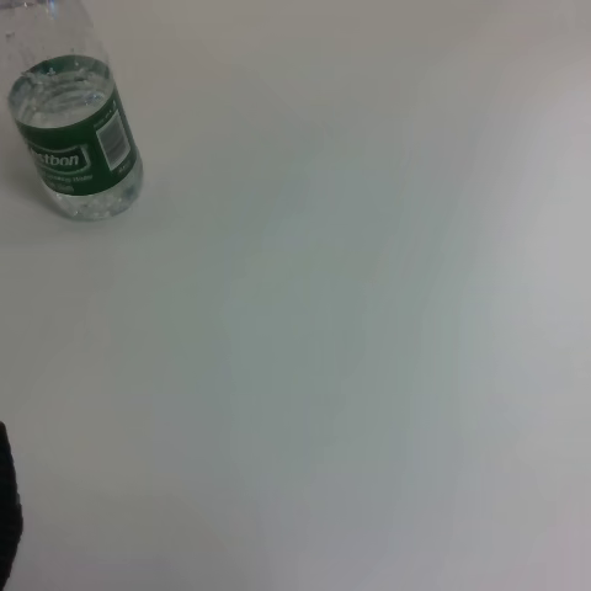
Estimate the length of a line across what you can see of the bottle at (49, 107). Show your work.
Actual size: about 5.8 cm
Edge pixels: (14, 123), (113, 80)
Size in the image = sqrt((113 - 14)^2 + (123 - 80)^2) = 108 px
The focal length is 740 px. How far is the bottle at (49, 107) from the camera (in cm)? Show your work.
Depth = focal length * actual size / size in the image = 740 * 5.8 / 108 = 39.7 cm
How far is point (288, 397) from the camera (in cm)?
36.6
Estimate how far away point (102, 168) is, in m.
0.430
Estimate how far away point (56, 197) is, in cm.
44.8
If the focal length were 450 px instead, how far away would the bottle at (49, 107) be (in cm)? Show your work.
Depth = focal length * actual size / size in the image = 450 * 5.8 / 108 = 24.2 cm
